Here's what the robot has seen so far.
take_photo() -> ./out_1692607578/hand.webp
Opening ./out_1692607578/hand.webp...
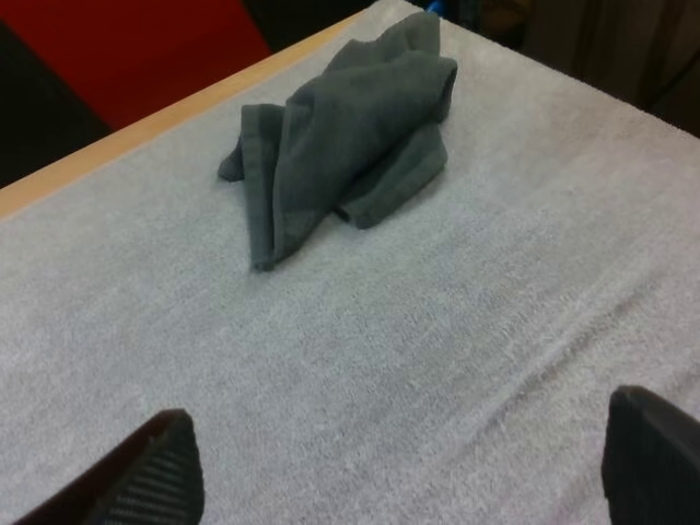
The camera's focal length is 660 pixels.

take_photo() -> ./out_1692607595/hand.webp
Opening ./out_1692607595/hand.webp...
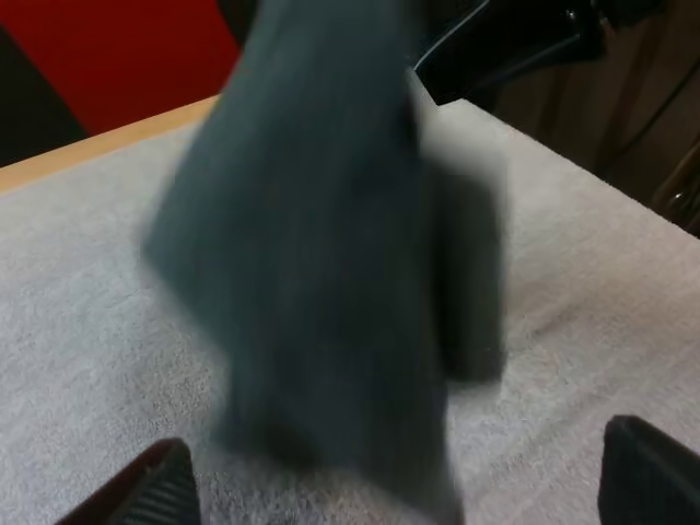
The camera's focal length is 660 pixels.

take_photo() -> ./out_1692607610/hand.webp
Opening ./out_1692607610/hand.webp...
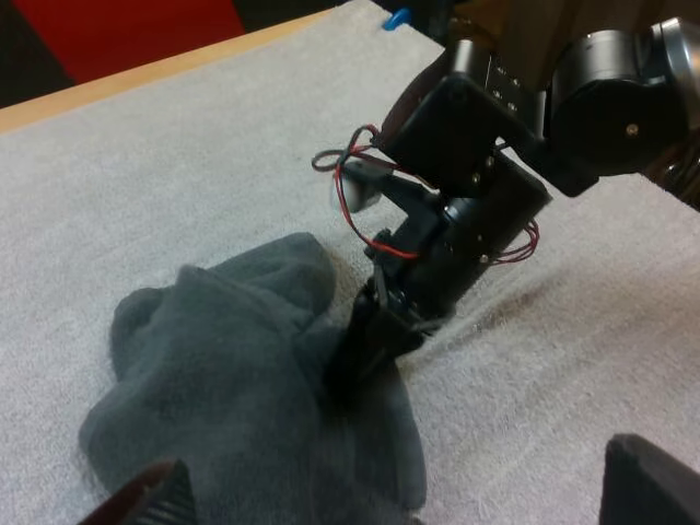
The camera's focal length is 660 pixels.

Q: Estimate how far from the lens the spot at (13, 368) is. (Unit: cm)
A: 47.3 centimeters
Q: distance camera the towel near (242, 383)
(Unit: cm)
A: 46.0 centimeters
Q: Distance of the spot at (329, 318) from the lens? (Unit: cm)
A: 52.9 centimeters
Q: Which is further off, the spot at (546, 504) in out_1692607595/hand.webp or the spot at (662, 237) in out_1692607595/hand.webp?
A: The spot at (662, 237) in out_1692607595/hand.webp
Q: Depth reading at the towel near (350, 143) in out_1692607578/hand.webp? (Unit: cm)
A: 57.6 centimeters
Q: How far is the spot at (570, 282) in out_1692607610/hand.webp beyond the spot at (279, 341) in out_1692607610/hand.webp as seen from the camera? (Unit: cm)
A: 7.6 centimeters
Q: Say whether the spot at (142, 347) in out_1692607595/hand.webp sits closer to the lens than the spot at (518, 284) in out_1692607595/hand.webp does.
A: Yes
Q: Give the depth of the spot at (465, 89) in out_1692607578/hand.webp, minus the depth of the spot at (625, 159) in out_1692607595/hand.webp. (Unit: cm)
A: -88.3 centimeters
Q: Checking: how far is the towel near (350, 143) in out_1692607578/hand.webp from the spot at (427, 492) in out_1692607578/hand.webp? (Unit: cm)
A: 30.0 centimeters
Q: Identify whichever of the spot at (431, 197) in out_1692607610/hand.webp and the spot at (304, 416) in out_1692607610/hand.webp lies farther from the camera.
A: The spot at (304, 416) in out_1692607610/hand.webp
